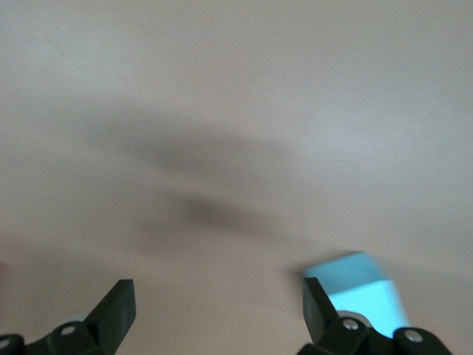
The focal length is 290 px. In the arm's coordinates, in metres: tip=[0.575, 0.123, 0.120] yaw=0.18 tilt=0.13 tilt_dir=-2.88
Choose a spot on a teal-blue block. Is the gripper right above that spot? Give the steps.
Teal-blue block: at (355, 282)
Spot straight below the gripper: (241, 222)
Gap right in the image ≈ 0.098 m
Gap up in the image ≈ -0.036 m
Image right, in the arm's axes = (cos(yaw), sin(yaw)) = (cos(0.18), sin(0.18)) = (0.984, 0.179)
Image up, in the arm's axes = (-sin(yaw), cos(yaw)) = (-0.179, 0.984)
Move = gap right × image right + gap up × image up = 0.098 × (0.984, 0.179) + (-0.036) × (-0.179, 0.984) = (0.103, -0.018) m
Target = tip + move = (0.575, 0.123) + (0.103, -0.018) = (0.678, 0.105) m
Length of the move = √(0.103² + (-0.018)²) = 0.105 m
Lined up (within 0.02 m)? 0.105 ≥ 0.02, so no
